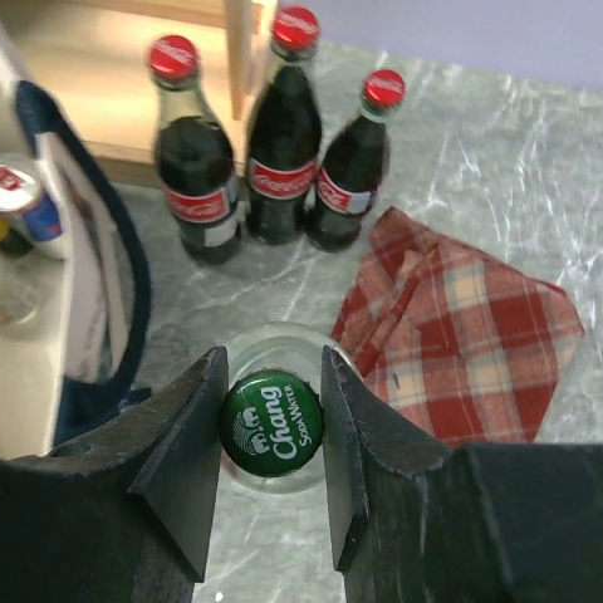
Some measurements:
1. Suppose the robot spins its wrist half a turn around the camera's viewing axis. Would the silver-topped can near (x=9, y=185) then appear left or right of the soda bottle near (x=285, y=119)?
Right
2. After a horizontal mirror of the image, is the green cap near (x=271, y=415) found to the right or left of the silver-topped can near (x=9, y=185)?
Left
